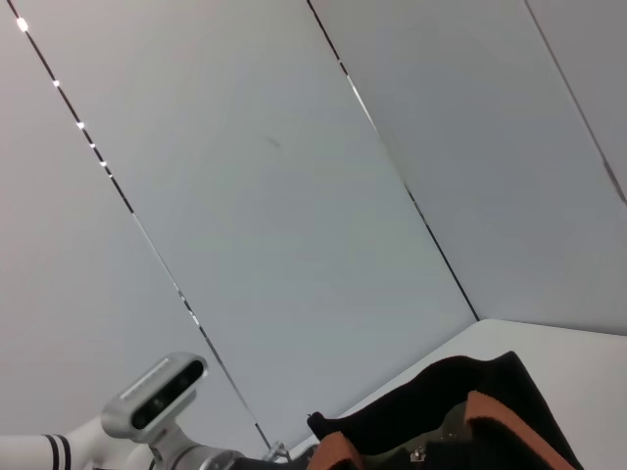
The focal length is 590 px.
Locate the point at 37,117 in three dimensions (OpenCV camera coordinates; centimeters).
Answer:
(-38.2, -16.2, 81.2)

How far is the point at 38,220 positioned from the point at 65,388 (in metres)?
0.23

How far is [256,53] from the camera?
908 millimetres

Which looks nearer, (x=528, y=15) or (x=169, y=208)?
(x=528, y=15)

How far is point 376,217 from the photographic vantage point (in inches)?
37.99

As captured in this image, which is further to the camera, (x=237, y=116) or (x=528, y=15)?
(x=237, y=116)

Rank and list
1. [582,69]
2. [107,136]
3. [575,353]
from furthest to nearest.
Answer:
1. [107,136]
2. [575,353]
3. [582,69]

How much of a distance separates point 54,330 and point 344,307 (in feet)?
1.38

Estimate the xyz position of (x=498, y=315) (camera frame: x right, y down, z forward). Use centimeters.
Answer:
(27.8, 12.4, 93.1)

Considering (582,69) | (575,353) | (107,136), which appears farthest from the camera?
(107,136)

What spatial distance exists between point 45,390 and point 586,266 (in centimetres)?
71.2

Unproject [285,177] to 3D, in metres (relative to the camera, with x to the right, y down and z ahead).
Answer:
(-0.054, -0.091, 0.919)

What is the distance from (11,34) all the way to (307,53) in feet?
1.36

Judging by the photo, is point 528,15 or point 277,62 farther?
point 277,62

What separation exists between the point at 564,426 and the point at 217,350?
48.8cm

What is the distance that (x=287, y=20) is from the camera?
924 millimetres

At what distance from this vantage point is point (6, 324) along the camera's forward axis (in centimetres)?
79.3

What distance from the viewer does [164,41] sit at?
86.6cm

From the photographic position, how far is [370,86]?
36.03 inches

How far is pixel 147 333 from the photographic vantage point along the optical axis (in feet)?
2.78

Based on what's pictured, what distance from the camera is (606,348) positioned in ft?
2.27

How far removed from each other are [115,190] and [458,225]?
505 millimetres

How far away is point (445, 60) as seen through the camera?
74.2cm
